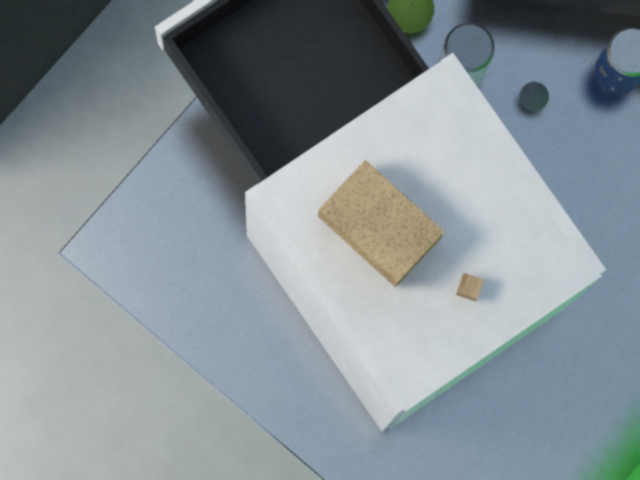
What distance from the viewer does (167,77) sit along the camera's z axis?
385.3 centimetres

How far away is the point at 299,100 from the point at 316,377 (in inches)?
16.07

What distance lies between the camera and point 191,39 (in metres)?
2.90

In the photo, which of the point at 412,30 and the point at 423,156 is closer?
the point at 423,156

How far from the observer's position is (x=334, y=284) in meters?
2.75

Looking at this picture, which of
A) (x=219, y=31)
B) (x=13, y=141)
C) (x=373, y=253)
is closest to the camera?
(x=373, y=253)

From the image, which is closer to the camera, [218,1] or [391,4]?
[218,1]

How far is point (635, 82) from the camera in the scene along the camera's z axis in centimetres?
309.1

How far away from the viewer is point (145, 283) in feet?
10.20

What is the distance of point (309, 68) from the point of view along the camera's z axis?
9.519 ft

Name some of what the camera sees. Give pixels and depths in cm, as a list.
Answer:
- can [470, 49]: 303.9 cm

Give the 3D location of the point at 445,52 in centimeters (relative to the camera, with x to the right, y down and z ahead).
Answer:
(16.3, -24.4, 304.1)

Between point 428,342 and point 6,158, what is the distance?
4.206ft

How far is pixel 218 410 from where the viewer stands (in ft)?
12.40

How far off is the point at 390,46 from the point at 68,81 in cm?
106.5

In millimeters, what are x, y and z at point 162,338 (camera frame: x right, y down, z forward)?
(-208, 130, 3099)

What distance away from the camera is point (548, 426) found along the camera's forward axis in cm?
309.6

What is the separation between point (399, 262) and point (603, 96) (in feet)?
1.93
